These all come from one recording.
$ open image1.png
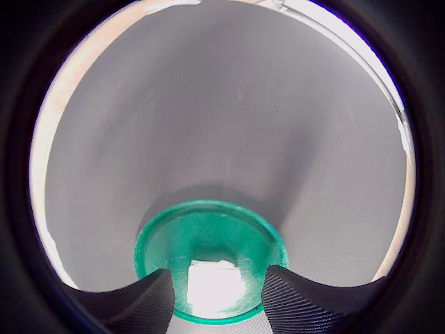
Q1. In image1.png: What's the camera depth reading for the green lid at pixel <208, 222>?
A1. The depth of the green lid at pixel <208, 222> is 0.095 m.

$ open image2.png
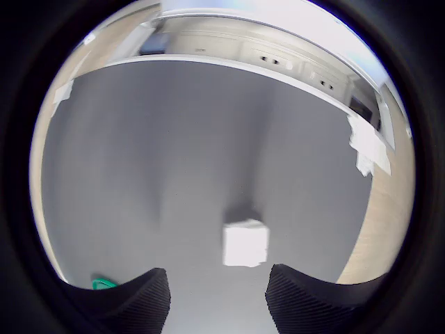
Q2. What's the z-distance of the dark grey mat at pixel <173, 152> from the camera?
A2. The dark grey mat at pixel <173, 152> is at a depth of 0.112 m.

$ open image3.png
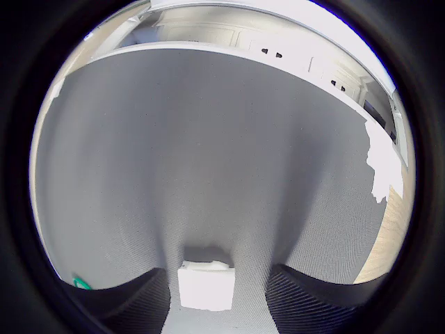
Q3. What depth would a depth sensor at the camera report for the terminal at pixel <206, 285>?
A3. In this image, the depth of the terminal at pixel <206, 285> is roughly 0.068 m.

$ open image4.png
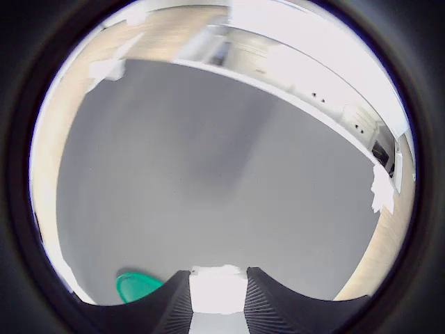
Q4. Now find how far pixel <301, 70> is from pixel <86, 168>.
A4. The direct distance between pixel <86, 168> and pixel <301, 70> works out to 0.289 m.

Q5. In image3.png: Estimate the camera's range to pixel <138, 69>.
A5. The z-distance from the camera to pixel <138, 69> is 0.081 m.

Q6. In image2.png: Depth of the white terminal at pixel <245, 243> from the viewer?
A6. The distance from the camera to the white terminal at pixel <245, 243> comes out to 0.103 m.

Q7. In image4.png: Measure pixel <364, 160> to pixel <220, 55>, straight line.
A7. The segment joining pixel <364, 160> and pixel <220, 55> has a length of 0.228 m.

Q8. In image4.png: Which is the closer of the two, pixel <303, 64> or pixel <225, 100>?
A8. Checking pixel <303, 64> against pixel <225, 100>, the one with less depth is pixel <225, 100>.

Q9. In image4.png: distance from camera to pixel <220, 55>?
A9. Measured from the camera, pixel <220, 55> is 0.229 m away.

